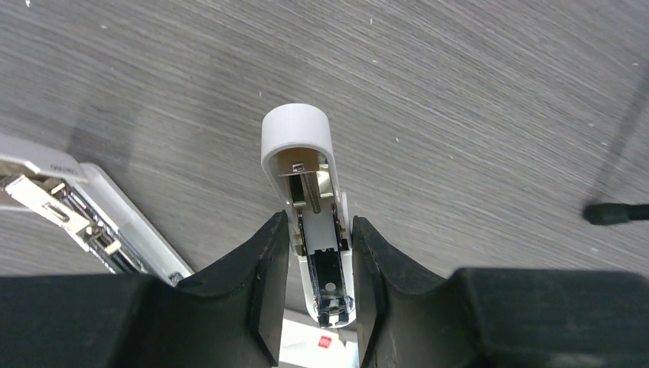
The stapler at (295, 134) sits 10.1cm from the camera.
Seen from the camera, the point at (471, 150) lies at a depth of 24.2cm.
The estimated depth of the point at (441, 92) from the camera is 23.0cm.
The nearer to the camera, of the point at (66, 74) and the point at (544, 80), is the point at (66, 74).
